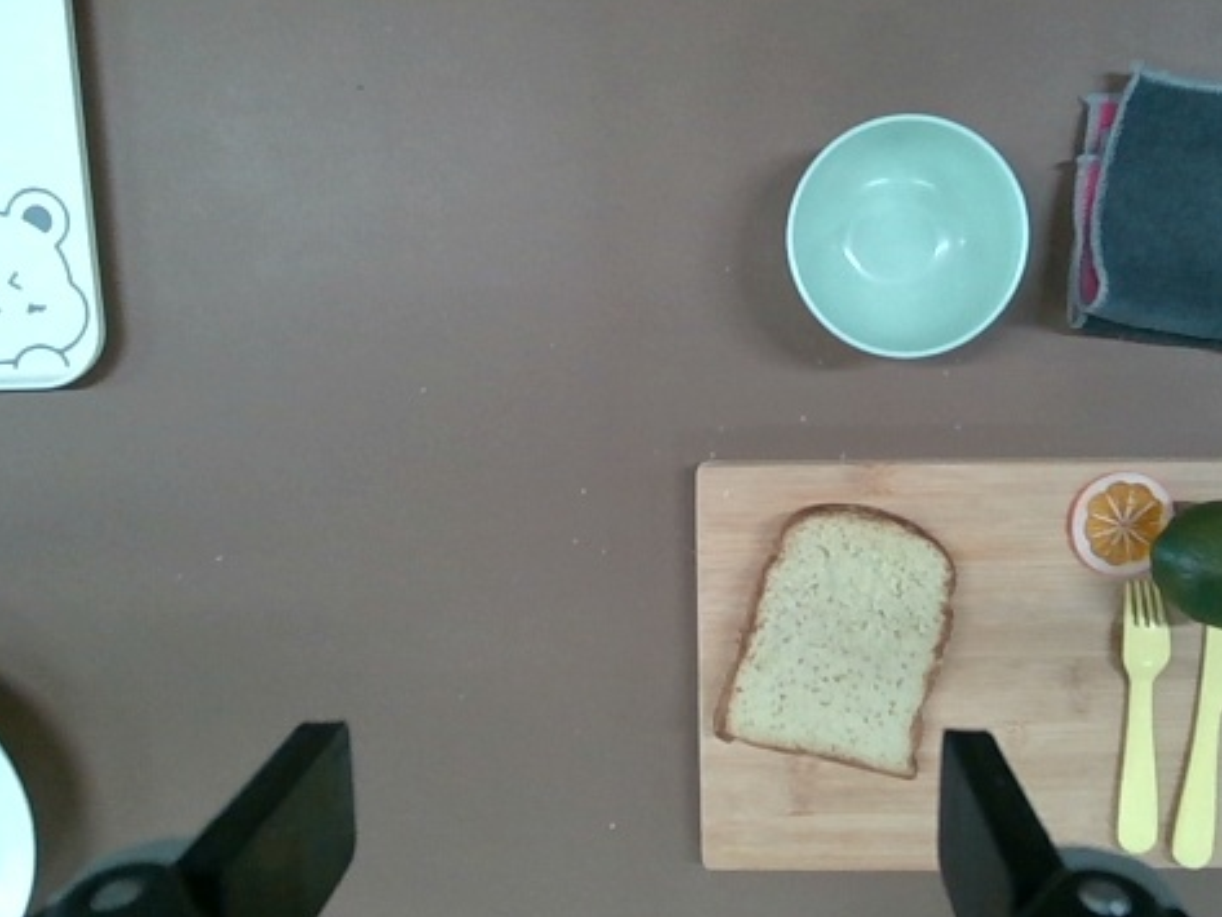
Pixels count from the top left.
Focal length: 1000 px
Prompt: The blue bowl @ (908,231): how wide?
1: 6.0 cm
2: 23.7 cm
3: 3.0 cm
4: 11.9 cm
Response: 4

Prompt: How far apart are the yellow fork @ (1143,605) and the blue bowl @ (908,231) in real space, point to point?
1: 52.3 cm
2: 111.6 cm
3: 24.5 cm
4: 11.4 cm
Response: 3

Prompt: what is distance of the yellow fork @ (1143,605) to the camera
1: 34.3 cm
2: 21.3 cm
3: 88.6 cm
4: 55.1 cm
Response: 4

